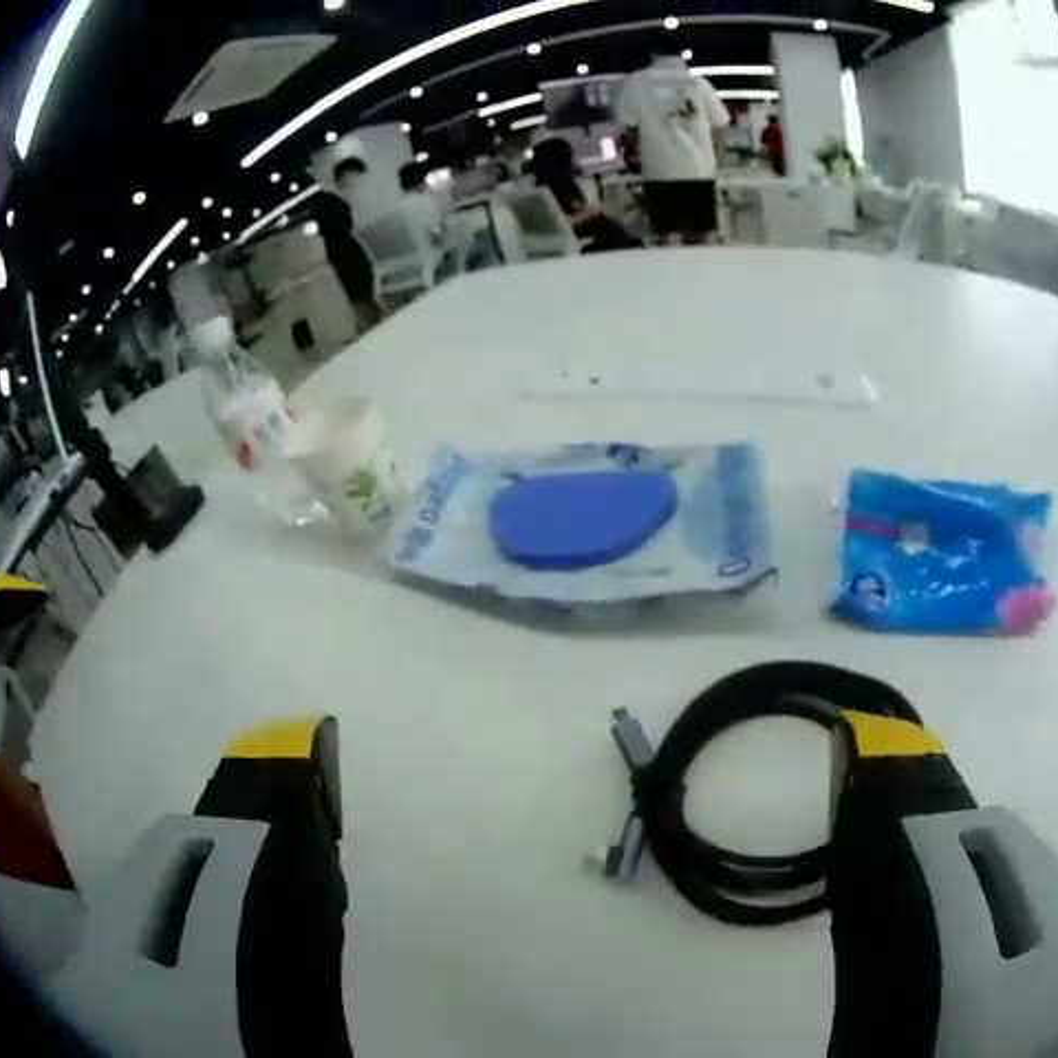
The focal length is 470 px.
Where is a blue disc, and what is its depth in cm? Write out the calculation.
Pixel: (587, 519)
Edges: (490, 526), (672, 515)
Apparent size = √((672 - 490)² + (526 - 515)²) = 182 px
Physical size ≈ 10.1 cm
Depth = focal length · physical size / apparent size = 470 · 10.1 / 182 = 26.1 cm
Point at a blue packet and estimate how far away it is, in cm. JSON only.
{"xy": [935, 552], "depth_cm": 17.9}
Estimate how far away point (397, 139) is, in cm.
336.7
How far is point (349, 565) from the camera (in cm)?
27.9
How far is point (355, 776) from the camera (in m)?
0.17
